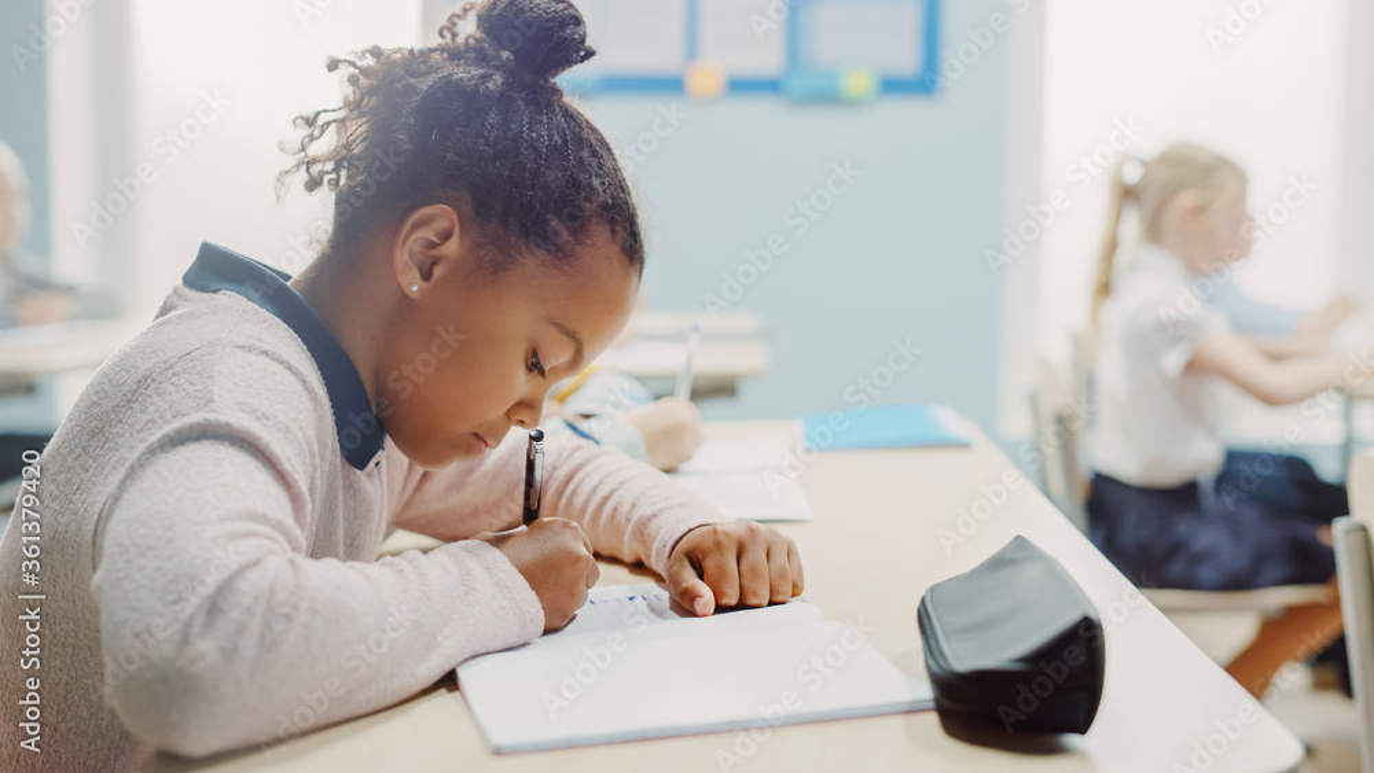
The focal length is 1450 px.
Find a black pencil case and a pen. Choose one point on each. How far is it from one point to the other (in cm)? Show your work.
Black pencil case: pixel (1014, 644), depth ≈ 75.5 cm
Pen: pixel (533, 475), depth ≈ 96.0 cm
Difference across the image ≈ 28.3 cm
Depth difference = 96.0 − 75.5 = 20.5 cm
Total distance = √(difference across the image² + depth difference²) = √(28.3² + 20.5²) = 34.9 cm
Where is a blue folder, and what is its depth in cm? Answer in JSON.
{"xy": [886, 427], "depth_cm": 147.4}
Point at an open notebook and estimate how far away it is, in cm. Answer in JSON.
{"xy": [676, 676], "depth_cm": 80.6}
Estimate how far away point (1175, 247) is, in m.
2.065
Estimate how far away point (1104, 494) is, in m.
2.006
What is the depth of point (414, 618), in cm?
78.8
